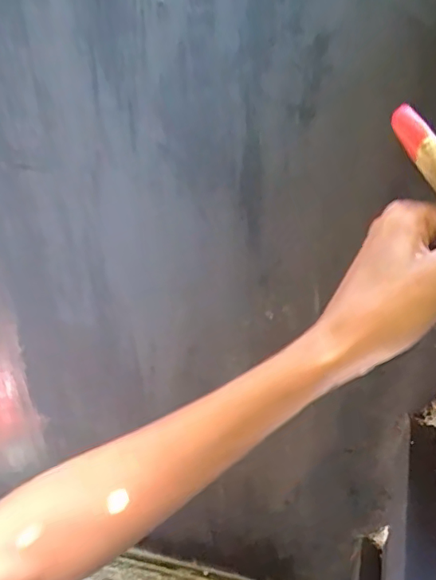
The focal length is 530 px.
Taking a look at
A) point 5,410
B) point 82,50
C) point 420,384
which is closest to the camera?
point 82,50

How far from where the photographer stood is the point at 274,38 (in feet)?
1.717

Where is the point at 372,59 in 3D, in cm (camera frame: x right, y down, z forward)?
(14.4, -20.7, 52.1)

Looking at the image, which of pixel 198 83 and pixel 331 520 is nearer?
pixel 198 83

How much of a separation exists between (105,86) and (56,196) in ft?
0.513

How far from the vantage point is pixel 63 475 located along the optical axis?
33.1cm

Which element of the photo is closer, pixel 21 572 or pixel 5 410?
pixel 21 572

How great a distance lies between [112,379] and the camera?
0.787 meters

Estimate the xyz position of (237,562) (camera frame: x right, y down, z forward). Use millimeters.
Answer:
(34, 514, 934)

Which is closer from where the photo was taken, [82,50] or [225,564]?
[82,50]

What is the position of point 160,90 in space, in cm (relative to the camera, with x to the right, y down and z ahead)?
(-5.1, -18.3, 55.2)

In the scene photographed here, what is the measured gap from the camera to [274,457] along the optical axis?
31.93 inches

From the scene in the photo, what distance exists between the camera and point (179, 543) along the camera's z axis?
962 mm

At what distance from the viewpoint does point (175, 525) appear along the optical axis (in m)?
0.940

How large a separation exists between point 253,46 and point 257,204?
152 millimetres

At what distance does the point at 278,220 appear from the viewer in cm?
62.6

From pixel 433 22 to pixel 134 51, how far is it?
0.269m

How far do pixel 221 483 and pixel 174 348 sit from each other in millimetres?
278

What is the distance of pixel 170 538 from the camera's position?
0.966m

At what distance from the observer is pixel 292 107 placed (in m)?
0.539

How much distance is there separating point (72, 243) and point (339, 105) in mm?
363

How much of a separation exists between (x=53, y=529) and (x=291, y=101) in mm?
425

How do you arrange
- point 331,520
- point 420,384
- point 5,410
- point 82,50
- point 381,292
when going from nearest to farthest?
point 381,292 < point 82,50 < point 420,384 < point 331,520 < point 5,410
